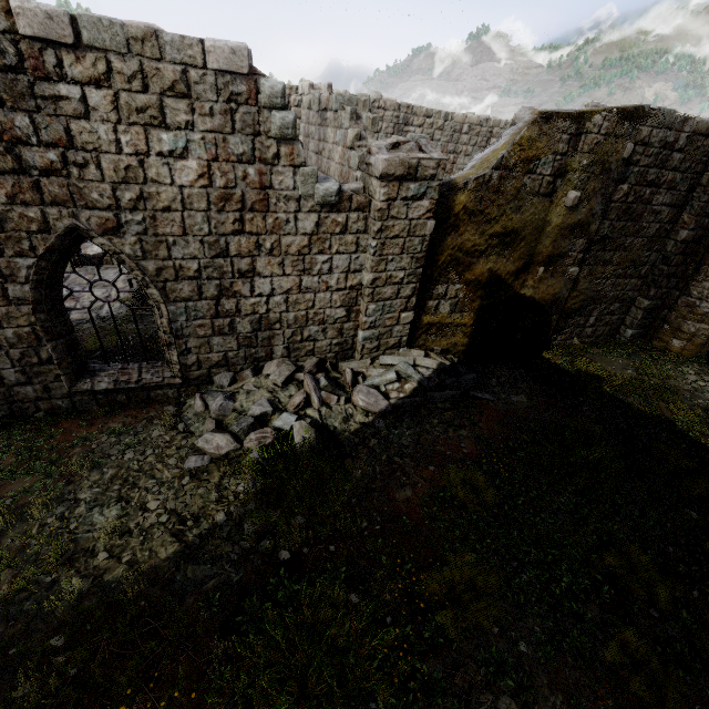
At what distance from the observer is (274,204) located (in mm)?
6527

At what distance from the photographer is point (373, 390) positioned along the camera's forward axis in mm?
8055

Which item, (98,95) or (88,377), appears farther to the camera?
(88,377)

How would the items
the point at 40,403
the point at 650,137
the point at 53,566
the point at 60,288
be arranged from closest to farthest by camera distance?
the point at 53,566
the point at 60,288
the point at 40,403
the point at 650,137

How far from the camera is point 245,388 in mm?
7664

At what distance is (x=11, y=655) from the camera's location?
3887 mm

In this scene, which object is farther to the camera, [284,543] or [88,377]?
[88,377]

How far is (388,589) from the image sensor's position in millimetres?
4648

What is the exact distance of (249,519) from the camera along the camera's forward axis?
5.55 metres

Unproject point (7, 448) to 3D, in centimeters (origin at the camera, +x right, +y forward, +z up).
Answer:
(-631, 644, -170)

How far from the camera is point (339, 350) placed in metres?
8.84

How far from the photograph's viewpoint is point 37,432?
687 centimetres

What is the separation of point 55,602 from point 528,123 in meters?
10.9

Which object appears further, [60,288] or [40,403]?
[40,403]

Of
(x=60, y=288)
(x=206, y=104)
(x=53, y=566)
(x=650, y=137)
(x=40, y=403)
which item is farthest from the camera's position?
(x=650, y=137)

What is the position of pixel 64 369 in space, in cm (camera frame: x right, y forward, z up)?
(-568, 695, -29)

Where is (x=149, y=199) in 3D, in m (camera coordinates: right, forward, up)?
(-3.43, 5.92, 2.58)

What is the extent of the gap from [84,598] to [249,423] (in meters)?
3.19

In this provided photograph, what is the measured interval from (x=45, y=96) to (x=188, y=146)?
1.81m

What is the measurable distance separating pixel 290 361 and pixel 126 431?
11.8 feet

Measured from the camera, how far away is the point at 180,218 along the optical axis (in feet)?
20.3

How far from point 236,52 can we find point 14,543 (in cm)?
776

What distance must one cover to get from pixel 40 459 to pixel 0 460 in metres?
0.63
